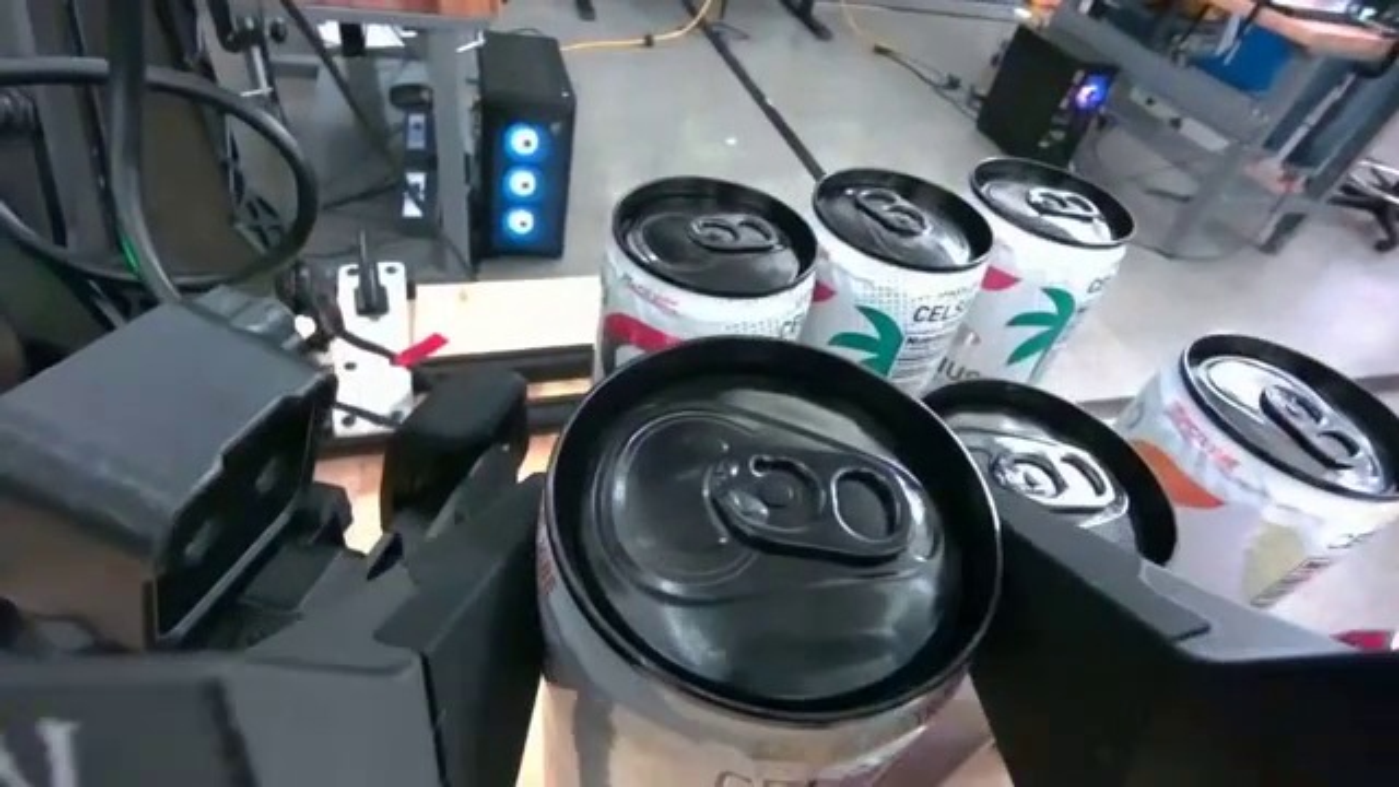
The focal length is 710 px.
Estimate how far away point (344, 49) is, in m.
2.488
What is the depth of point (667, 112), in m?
3.002
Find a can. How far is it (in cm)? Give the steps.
Position in the image: (901, 230)
Endpoints: (820, 239), (965, 310)
Span in pixels = √((965 − 820)² + (310 − 239)²) = 161 px
True span ≈ 4.6 cm
Depth = focal length × true span / span in pixels = 710 × 4.6 / 161 = 20.3 cm
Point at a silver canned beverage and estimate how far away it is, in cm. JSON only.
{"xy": [1264, 438], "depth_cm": 15.9}
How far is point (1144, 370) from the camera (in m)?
2.138
